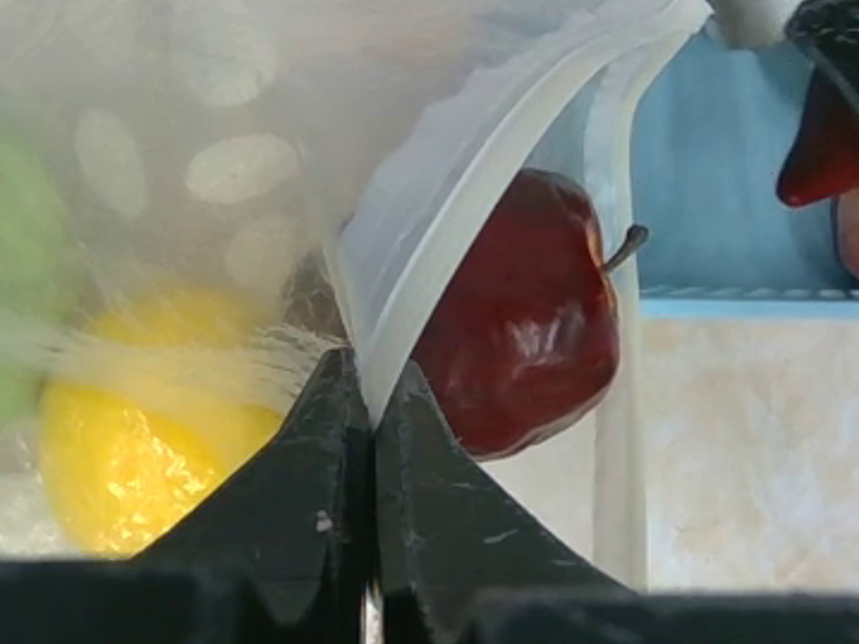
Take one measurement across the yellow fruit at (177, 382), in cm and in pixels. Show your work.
Actual span ≈ 6.6 cm
Opposite edges: (48, 497), (252, 317)
Apparent span = √((252 - 48)² + (497 - 317)²) = 272 px
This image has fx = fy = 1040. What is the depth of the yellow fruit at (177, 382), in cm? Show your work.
Depth = focal length × actual span / apparent span = 1040 × 6.6 / 272 = 25.2 cm
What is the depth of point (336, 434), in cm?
11.0
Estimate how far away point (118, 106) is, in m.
0.30
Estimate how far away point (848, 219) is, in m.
0.39
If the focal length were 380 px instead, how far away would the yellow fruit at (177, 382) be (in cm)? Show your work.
Depth = focal length × actual span / apparent span = 380 × 6.6 / 272 = 9.2 cm
